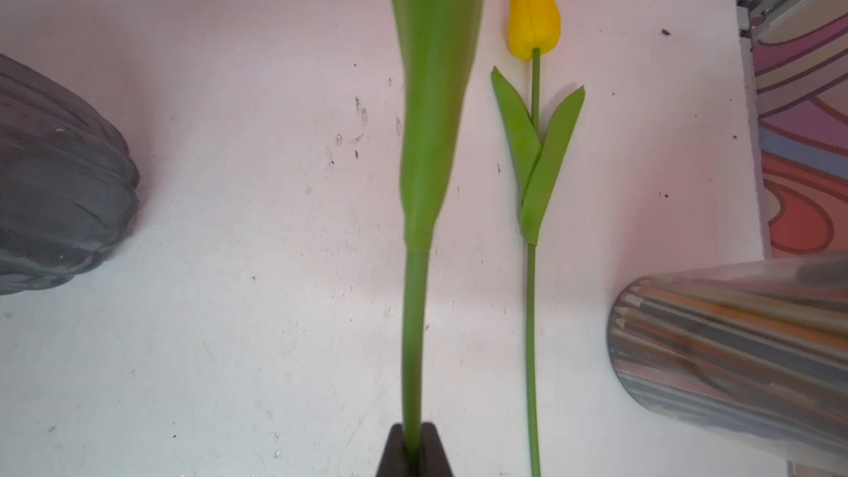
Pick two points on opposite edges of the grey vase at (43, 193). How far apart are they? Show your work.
True span: about 9.8 cm
Edge pixels: (43, 75), (43, 289)
Span in the image = 289 - 75 = 214 px
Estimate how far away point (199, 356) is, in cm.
19.0
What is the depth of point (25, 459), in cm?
17.3
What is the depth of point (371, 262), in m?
0.211
